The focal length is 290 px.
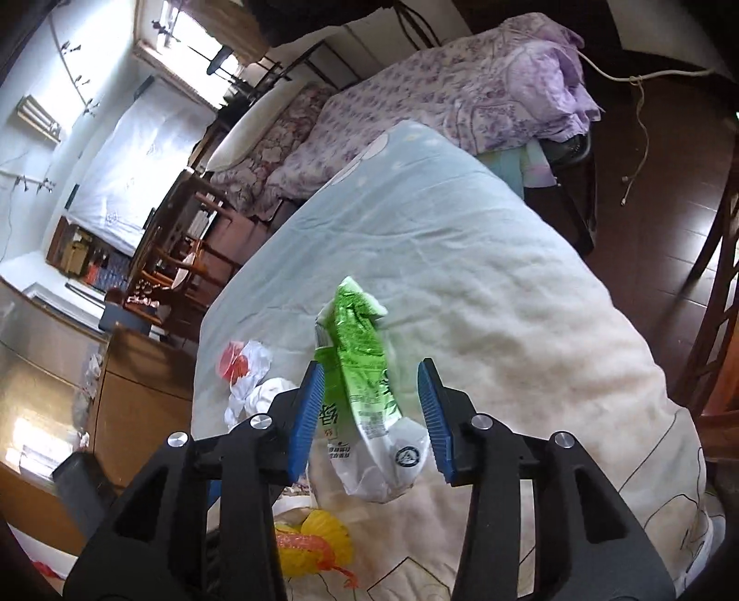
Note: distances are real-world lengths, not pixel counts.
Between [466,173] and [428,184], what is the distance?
0.033m

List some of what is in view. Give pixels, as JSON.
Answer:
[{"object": "cable", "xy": [647, 144]}]

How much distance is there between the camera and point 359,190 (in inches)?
10.86

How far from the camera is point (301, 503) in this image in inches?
5.66

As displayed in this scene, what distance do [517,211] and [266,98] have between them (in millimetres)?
1629

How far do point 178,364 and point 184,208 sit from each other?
3.596ft

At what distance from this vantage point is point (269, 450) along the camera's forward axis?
0.070 meters

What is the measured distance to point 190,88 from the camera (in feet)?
6.644

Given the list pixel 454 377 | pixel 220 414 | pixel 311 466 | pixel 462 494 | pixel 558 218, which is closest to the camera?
pixel 462 494

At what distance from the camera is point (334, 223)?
0.913 feet

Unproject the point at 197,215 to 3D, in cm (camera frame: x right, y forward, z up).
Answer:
(-209.5, 290.3, 97.6)

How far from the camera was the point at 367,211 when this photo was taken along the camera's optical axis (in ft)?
0.829

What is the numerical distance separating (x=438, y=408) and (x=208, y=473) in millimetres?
76

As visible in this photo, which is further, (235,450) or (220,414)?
(220,414)

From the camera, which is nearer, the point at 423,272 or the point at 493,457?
the point at 493,457

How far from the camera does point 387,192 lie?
0.811ft

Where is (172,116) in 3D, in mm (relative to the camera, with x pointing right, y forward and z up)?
(-2347, 2242, 2114)

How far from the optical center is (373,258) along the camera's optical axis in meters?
0.222
